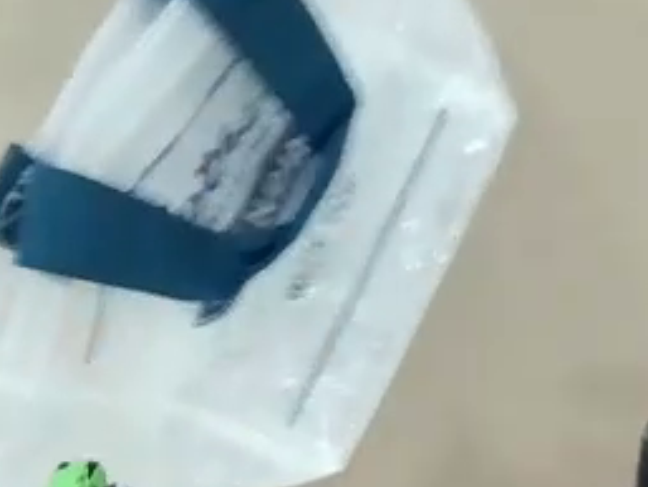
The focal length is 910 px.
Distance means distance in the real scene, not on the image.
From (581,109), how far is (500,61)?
5.9 cm

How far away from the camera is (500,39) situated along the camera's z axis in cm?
54.8

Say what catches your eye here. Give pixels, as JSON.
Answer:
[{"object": "bag", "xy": [228, 225]}]

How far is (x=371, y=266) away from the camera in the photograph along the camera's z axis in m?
0.541

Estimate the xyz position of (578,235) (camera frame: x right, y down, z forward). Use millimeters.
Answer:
(148, -4, 512)

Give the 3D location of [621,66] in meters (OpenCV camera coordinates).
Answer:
(0.181, -0.106, 0.523)

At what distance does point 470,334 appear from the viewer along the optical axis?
20.41 inches

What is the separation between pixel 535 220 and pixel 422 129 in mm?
89

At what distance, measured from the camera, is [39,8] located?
0.651 meters

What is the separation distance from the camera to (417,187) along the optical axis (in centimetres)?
54.3

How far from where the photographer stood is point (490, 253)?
524 millimetres

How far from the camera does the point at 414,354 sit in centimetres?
52.5

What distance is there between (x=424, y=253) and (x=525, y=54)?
0.453 feet

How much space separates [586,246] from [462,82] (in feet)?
0.406

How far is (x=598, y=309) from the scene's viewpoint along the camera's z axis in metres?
0.501
